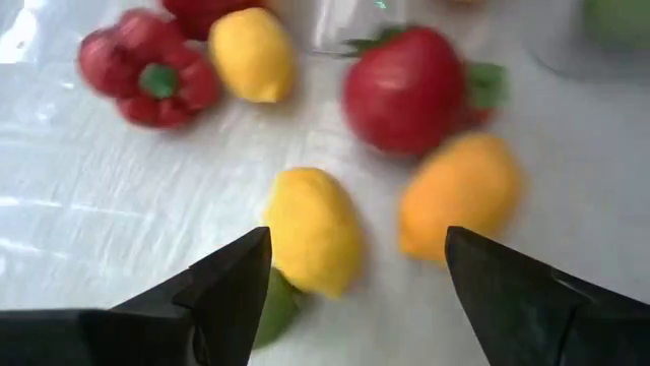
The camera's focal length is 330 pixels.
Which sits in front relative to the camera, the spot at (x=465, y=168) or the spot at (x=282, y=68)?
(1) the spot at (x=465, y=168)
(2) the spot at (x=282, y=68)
(1)
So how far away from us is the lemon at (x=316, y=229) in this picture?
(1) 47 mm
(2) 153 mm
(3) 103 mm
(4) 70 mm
(2)
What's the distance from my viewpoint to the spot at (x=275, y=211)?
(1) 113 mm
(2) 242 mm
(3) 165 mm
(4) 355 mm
(3)
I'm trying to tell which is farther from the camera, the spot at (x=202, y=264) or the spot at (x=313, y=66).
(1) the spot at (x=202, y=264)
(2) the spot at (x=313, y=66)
(2)
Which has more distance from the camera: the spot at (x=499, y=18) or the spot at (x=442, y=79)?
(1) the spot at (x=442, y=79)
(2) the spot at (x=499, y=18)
(2)
